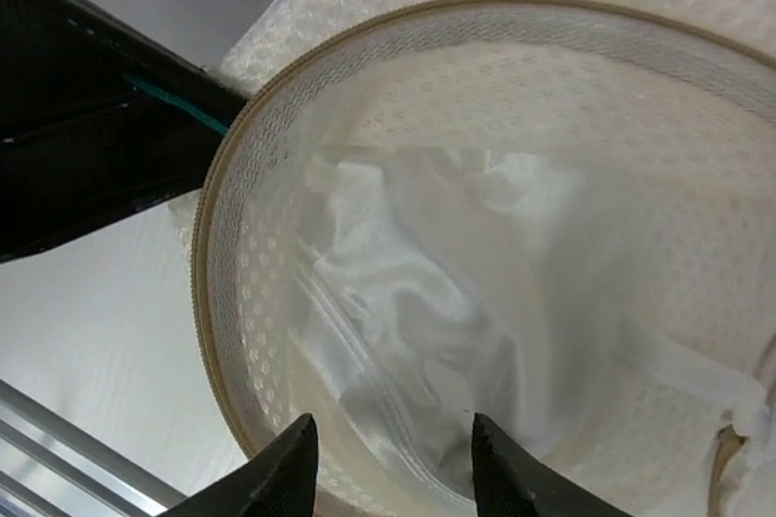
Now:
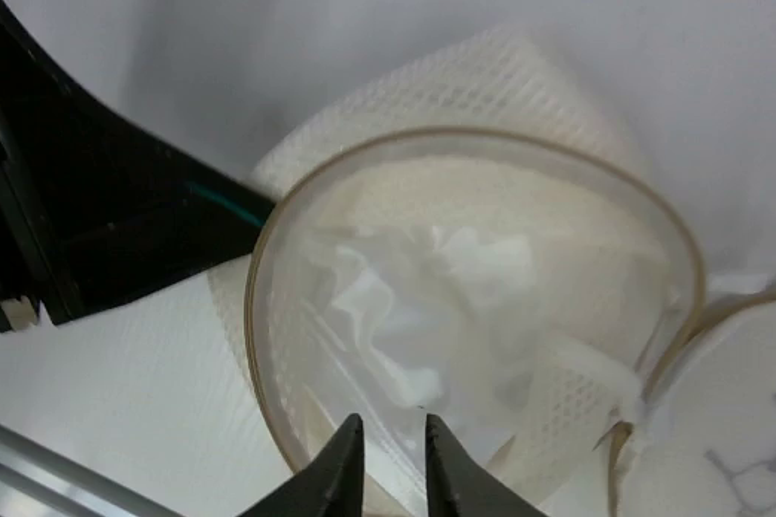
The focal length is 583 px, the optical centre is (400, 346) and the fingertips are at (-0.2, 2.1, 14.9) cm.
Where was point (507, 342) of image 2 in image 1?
[575, 320]
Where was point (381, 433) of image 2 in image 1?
[395, 425]
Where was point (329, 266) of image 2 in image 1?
[326, 199]
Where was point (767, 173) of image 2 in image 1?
out of view
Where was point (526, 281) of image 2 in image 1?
[614, 239]
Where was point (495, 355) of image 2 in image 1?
[556, 337]
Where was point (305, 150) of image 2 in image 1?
[295, 29]
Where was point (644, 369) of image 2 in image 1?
[773, 361]
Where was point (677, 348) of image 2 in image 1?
out of view
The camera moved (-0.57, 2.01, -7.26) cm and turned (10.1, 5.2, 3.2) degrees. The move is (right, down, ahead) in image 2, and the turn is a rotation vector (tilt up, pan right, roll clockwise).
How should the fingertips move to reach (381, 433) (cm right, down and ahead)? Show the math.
Same point in image 1: (395, 425)
Lens distortion: small
Without the rotation = (395, 425) rotated by (-10.1, -5.2, -3.2) degrees = (348, 536)
Disparity in y = 536 − 433 = 103 px
Pixels from centre = 536 − 346 = 190 px
Depth = (focal length × move down − pixels from centre × move ahead) ÷ disparity = (583 × 2.01 − 190 × (-7.26)) ÷ 103 = (1171.83 − (-1379.4)) ÷ 103 = 2551.23 ÷ 103 = 24.8 cm
Right of the camera = (x − centre x) × depth ÷ focal length = (381 − 400) × 24.8 ÷ 583 = -0.8 cm
Down from the camera = (y − centre y) × depth ÷ focal length = (433 − 346) × 24.8 ÷ 583 = 3.7 cm
Offset = (right, down, depth) − fingertips = (-0.8, 3.7, 24.8) − (-0.2, 2.1, 14.9) = (-0.6, 1.6, 9.9) cm
Would closing now pinch that exact spot? no
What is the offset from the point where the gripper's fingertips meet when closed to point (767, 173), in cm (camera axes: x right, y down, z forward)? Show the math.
Same point in image 1: out of view, so can't triangulate
Depth ≈ 24.2 cm
Right of the camera ≈ 15.5 cm
Down from the camera ≈ -7.3 cm
Offset = (right, down, depth) − fingertips = (15.5, -7.3, 24.2) − (-0.2, 2.1, 14.9) = (15.7, -9.4, 9.3) cm
Would closing now pinch that exact spot? no
